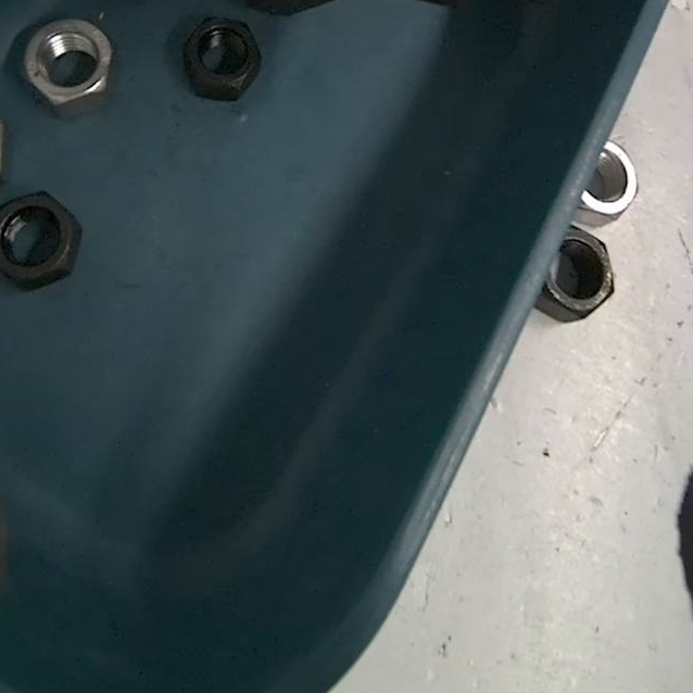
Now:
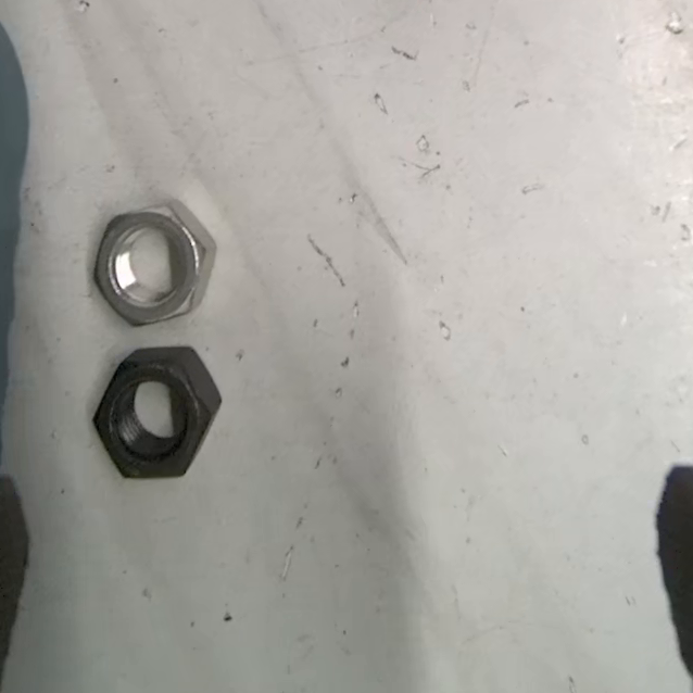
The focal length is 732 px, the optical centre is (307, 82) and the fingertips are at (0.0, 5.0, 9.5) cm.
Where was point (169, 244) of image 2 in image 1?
[601, 176]
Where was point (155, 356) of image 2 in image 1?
[583, 236]
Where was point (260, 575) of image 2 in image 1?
[578, 435]
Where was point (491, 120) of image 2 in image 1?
out of view
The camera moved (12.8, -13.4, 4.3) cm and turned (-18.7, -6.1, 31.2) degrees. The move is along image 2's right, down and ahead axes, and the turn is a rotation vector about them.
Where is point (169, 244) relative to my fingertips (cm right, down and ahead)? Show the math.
In image 1: (601, 176)
Lens distortion: small
Without the rotation = (601, 176) rotated by (18.7, 6.1, -31.2) degrees = (649, -263)
Parallax in y = -263 - 244 = -507 px
Pixels from centre = -263 - 82 = -345 px
Depth = (focal length × move down - pixels from centre × move ahead) / parallax = (732 × (-13.4) - (-345) × 4.3) / (-507) = (-9808.8 - (-1483.5)) / (-507) = -8325.3 / (-507) = 16.4 cm
Right of the camera ≈ -3.1 cm
Down from the camera ≈ 3.4 cm
From the fingertips = (right, down, depth) - fingertips = (-3.1, 3.4, 16.4) - (0.0, 5.0, 9.5) = (-3.1, -1.6, 6.9) cm
Would the fingertips close on that exact spot? no
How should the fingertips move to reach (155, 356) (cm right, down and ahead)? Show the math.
In image 1: (583, 236)
Lens distortion: small
Without the rotation = (583, 236) rotated by (18.7, 6.1, -31.2) degrees = (657, -191)
Parallax in y = -191 - 356 = -547 px
Pixels from centre = -191 - 82 = -273 px
Depth = (focal length × move down - pixels from centre × move ahead) / parallax = (732 × (-13.4) - (-273) × 4.3) / (-547) = (-9808.8 - (-1173.9)) / (-547) = -8634.9 / (-547) = 15.8 cm
Right of the camera ≈ -3.3 cm
Down from the camera ≈ 5.6 cm
From the fingertips = (right, down, depth) - fingertips = (-3.3, 5.6, 15.8) - (0.0, 5.0, 9.5) = (-3.3, 0.6, 6.3) cm
Would the fingertips close on that exact spot? no
